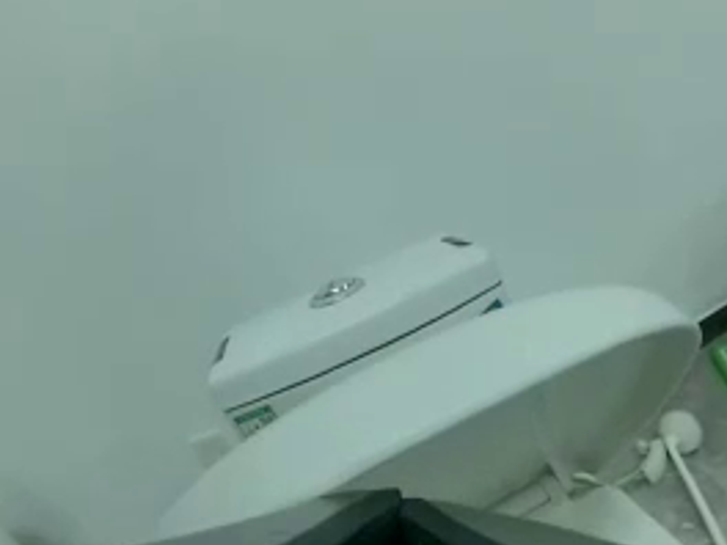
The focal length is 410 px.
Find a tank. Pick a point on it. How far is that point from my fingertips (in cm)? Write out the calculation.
Where the fingertips would meet: at (383, 486), depth ≈ 10.7 cm
Tank: at (367, 315), depth ≈ 40.6 cm
Ahead = object depth - fingertip depth = 40.6 - 10.7 = 29.9 cm
Right of the fingertips ≈ -3.4 cm
Down from the fingertips ≈ -3.0 cm
Distance = sqrt(ahead^2 + right^2 + down^2) = sqrt(29.9^2 + (-3.4)^2 + (-3.0)^2) = 30.2 cm
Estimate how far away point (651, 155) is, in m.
0.86
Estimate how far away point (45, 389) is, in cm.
73.1
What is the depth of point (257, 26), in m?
0.64
